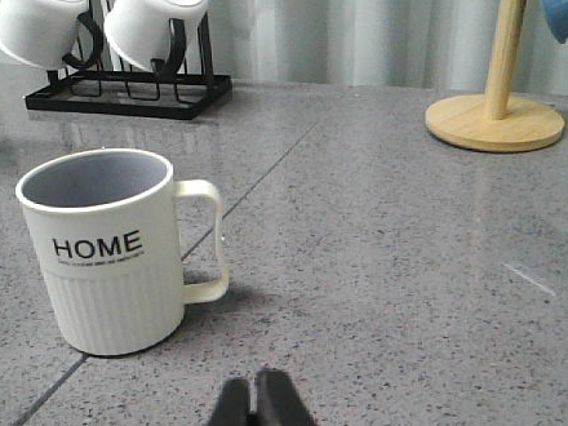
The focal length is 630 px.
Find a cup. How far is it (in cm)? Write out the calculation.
Position in the image: (132, 294)
Edge pixels: (103, 149), (164, 337)
Size in the image = √((164 - 103)² + (337 - 149)²) = 198 px
Real size ≈ 11.6 cm
Depth = focal length × real size / size in the image = 630 × 11.6 / 198 = 36.9 cm
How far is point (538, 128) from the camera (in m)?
0.594
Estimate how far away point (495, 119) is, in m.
0.614
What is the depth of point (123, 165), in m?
0.376
